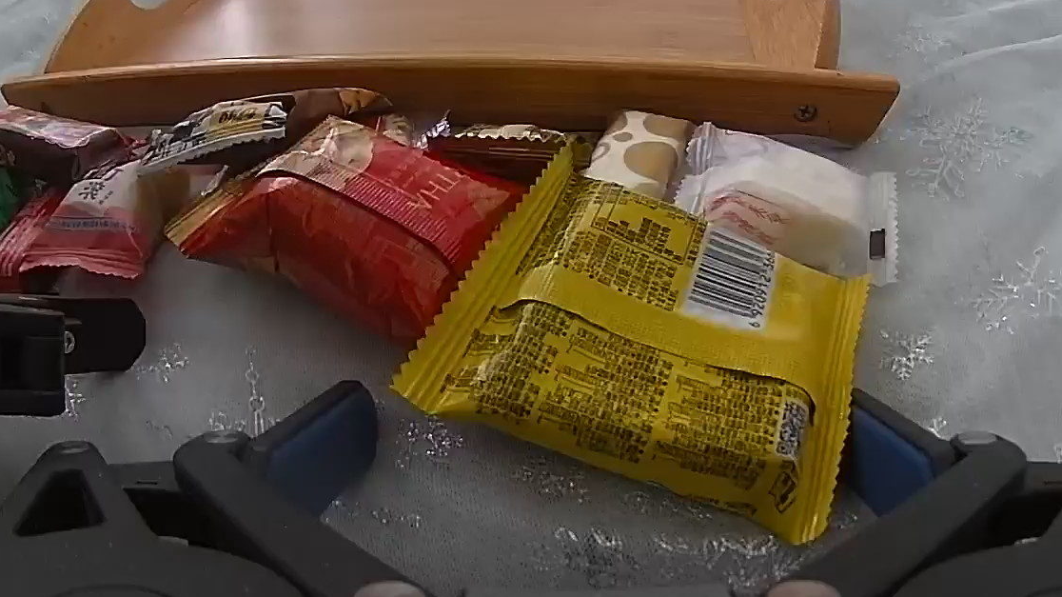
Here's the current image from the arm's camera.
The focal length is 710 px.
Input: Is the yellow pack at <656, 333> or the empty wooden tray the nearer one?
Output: yellow pack
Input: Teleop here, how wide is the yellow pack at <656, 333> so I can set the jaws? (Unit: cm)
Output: 8.4
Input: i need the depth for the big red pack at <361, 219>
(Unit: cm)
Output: 15.2
